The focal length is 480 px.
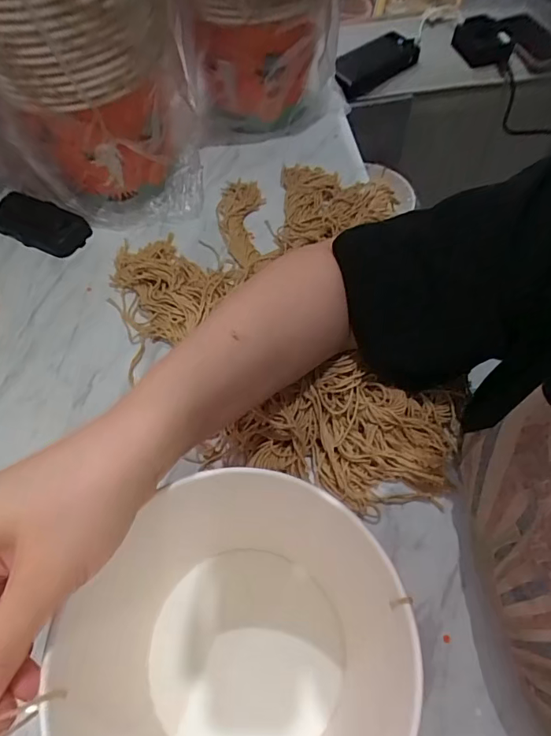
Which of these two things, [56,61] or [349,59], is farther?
[349,59]

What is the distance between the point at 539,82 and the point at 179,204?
0.647 metres

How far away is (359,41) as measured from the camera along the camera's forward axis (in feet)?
2.533

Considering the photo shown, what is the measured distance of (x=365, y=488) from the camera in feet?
1.246

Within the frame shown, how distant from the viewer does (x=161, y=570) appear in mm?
341

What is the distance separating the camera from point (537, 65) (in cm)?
77.4

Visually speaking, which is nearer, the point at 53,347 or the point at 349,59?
the point at 53,347

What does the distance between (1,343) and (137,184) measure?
0.704ft

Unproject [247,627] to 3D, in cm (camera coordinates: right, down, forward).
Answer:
(-1.9, 17.7, 32.8)

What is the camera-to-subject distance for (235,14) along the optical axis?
1.546 feet

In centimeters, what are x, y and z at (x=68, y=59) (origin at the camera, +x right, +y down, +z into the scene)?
(-16.6, -24.7, 38.4)

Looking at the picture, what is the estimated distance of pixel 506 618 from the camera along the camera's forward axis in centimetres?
27.8

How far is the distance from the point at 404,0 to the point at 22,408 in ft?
3.646

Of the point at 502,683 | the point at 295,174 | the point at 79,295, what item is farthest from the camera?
the point at 295,174

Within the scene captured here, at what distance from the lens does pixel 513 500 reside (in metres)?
0.290

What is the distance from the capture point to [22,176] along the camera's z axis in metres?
0.495

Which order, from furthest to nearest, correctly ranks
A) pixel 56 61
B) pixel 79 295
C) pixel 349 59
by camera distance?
pixel 349 59 → pixel 79 295 → pixel 56 61

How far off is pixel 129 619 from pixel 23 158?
42.1cm

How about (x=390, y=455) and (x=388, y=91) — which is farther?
(x=388, y=91)

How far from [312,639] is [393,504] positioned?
0.374 feet

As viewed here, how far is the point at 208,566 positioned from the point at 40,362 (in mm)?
247

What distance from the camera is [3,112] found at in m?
0.420

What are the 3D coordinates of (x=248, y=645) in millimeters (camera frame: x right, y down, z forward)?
(-18, 186, 321)
